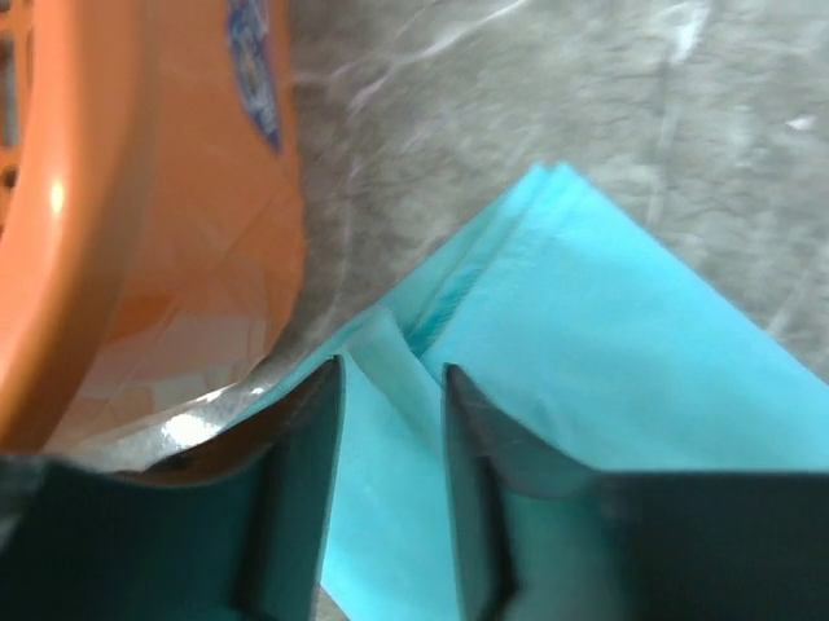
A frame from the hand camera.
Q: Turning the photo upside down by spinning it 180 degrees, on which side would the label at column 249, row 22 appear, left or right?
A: Right.
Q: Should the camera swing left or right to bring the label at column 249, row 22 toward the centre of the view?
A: Left.
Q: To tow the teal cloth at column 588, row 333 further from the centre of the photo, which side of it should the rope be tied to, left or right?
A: Right.
